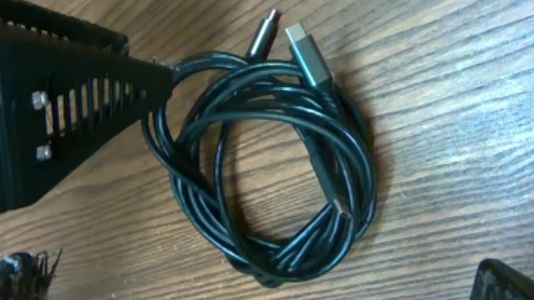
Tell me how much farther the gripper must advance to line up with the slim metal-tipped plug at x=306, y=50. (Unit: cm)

Around 14.3 cm to go.

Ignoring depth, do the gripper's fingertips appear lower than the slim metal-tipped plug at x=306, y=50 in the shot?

Yes.

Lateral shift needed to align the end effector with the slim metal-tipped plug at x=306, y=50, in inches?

Something like 0.7 in right.

